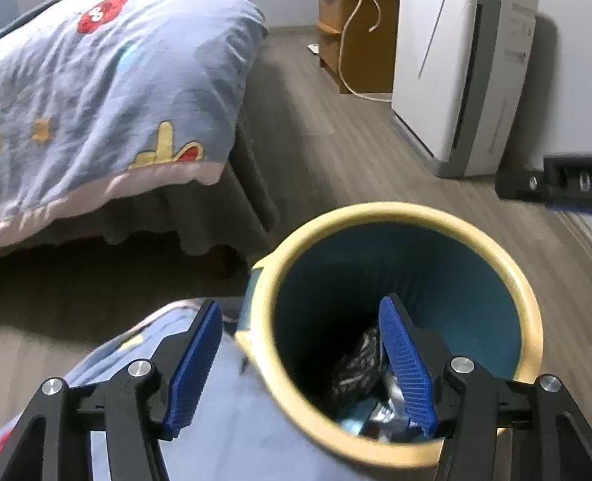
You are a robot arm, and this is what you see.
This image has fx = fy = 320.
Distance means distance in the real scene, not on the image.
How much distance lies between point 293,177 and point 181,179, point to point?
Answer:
About 22.9 inches
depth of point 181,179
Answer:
About 10.7 inches
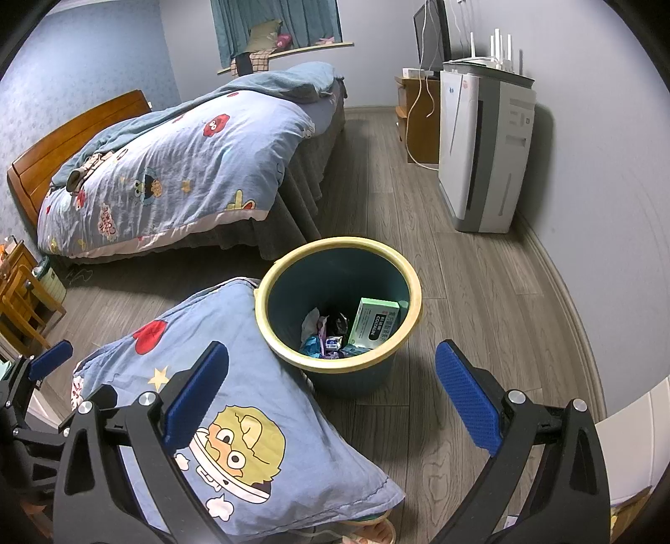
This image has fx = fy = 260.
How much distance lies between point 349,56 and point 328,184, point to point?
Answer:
About 83.5 inches
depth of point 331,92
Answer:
About 37.3 inches
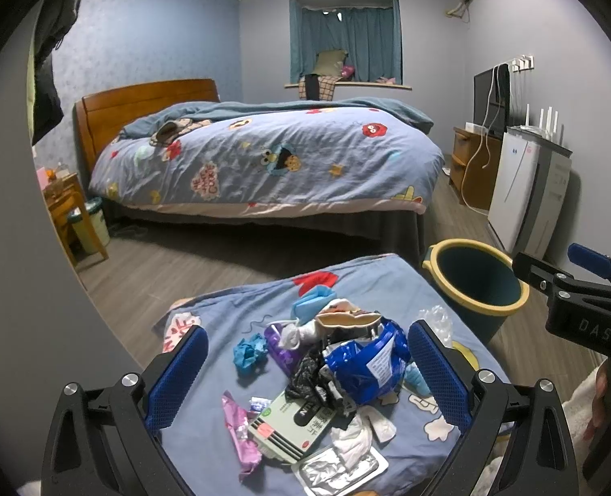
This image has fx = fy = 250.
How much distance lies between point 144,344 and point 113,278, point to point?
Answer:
About 20.3 inches
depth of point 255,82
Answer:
About 117.7 inches
